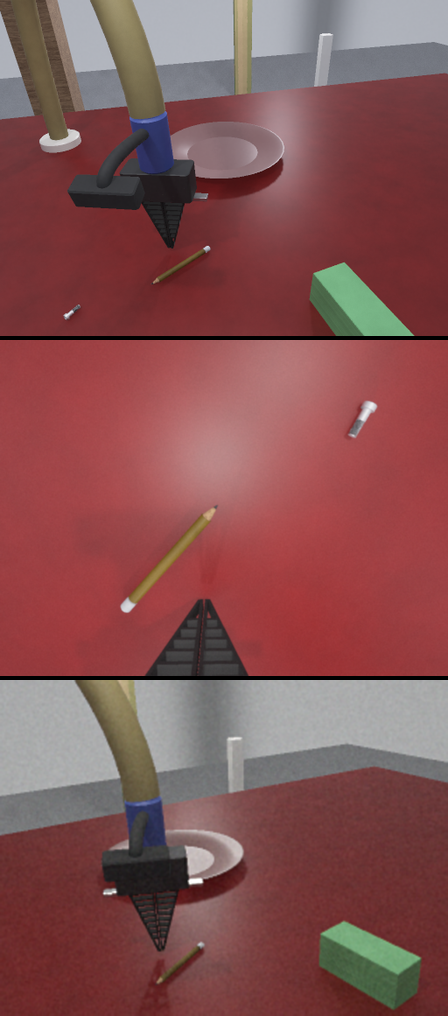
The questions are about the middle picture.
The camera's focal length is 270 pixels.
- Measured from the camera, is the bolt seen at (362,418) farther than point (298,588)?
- no
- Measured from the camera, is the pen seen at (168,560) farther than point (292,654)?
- no
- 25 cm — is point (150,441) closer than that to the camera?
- yes
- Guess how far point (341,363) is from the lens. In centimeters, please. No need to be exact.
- 15 cm
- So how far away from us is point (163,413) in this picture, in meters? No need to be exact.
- 0.16 m
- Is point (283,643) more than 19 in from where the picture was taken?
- no
